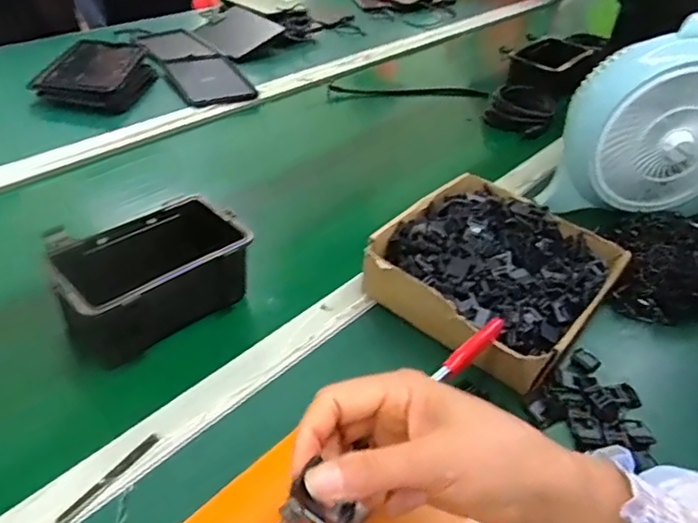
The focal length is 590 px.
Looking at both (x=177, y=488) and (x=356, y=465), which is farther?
(x=177, y=488)

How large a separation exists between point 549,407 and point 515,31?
1266mm

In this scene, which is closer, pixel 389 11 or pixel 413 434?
pixel 413 434

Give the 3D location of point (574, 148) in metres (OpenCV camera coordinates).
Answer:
(0.278, -0.139, 0.731)

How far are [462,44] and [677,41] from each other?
0.979 metres

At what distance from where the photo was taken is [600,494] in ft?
0.974

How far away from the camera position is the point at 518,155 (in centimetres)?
100.9

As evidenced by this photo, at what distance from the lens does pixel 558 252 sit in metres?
0.643

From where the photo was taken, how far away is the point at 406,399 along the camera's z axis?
0.305m

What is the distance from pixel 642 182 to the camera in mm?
772

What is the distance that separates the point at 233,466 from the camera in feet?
1.593

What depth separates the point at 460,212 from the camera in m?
0.629

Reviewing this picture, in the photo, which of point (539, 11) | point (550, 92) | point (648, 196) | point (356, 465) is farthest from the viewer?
point (539, 11)

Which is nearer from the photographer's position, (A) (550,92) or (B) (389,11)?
(A) (550,92)

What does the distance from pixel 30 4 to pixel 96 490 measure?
1.228 metres

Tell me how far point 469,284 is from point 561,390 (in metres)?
0.131

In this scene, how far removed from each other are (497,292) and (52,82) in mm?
699

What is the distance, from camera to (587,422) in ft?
1.729

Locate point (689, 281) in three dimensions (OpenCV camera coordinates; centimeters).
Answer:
(37.4, 2.2, 65.0)

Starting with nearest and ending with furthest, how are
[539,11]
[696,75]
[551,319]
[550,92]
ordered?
[551,319]
[696,75]
[550,92]
[539,11]

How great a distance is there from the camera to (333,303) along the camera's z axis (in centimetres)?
61.4

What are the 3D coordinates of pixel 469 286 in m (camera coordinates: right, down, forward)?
(0.116, 0.024, 0.566)

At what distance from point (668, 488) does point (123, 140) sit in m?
0.829
